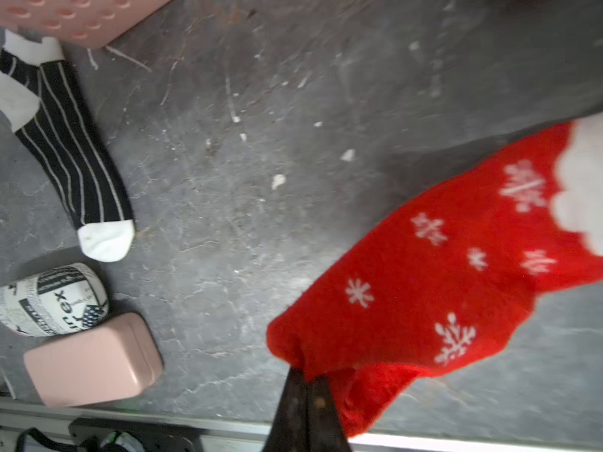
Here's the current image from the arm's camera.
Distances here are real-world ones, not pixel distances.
The distance of the spot at pixel <181, 382> from the spot at pixel <248, 141> is about 229mm.
Looking through the camera, the spot at pixel <216, 276> is about 215mm away.
The camera sees the spot at pixel <311, 72> at a depth of 159mm.
From the viewpoint of this photo, the spot at pixel <248, 141> is 182mm away.
The camera sees the spot at pixel <538, 95> at a depth of 126mm.
In this photo, of the spot at pixel <99, 279> and the spot at pixel <573, 171>, the more distant one is the spot at pixel <99, 279>.
Taking depth into account, the spot at pixel <311, 72> and the spot at pixel <216, 276> are 161mm apart.
